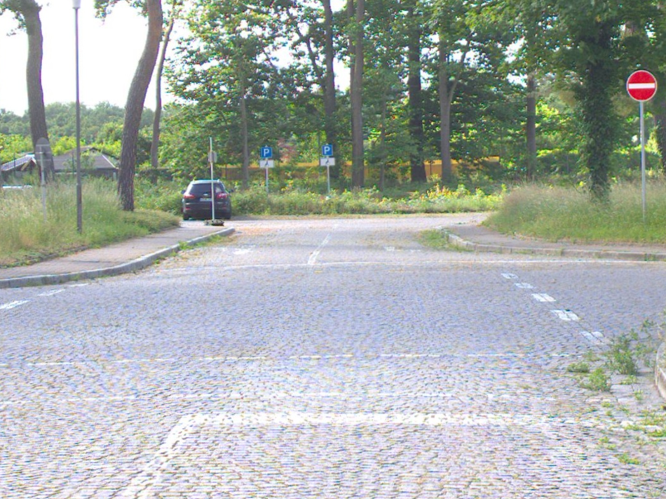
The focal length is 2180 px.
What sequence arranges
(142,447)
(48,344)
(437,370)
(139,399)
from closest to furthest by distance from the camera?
(142,447) < (139,399) < (437,370) < (48,344)

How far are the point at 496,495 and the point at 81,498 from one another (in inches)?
76.7

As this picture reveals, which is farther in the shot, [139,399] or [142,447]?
[139,399]

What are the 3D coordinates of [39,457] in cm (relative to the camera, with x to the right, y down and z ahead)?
(-159, 112, 1184)

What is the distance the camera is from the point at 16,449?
12.3 meters

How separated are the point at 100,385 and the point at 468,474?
537cm

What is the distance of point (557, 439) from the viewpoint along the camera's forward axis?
1255cm

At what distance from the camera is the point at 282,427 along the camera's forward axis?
13.0 m

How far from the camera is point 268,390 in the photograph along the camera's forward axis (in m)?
15.1

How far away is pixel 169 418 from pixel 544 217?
3893 centimetres

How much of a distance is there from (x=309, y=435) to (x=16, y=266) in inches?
933

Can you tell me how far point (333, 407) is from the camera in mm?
14080

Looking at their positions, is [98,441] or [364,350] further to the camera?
[364,350]

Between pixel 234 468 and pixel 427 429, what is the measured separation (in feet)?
7.02

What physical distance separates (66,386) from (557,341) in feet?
16.9

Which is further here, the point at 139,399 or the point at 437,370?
the point at 437,370

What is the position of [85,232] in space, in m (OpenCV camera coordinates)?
(-5.06, -0.34, 44.56)

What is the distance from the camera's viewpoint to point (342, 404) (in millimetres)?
14221

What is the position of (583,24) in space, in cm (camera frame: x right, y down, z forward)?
(501, -448, 4346)

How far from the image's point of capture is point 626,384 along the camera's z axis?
15556mm

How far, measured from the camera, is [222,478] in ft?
35.7

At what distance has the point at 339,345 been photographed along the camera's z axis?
18758 millimetres

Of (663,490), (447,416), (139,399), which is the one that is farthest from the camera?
(139,399)
